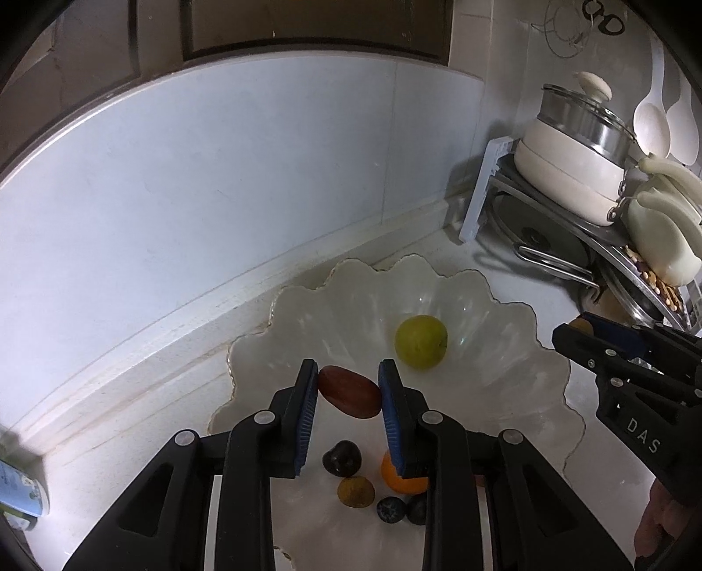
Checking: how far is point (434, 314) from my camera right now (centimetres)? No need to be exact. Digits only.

25

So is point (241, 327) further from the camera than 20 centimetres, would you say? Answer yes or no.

yes

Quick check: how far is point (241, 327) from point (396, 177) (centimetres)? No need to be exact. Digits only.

24

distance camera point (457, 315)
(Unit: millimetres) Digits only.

245

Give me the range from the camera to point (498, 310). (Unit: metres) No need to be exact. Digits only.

0.23

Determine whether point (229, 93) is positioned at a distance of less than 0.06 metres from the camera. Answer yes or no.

no

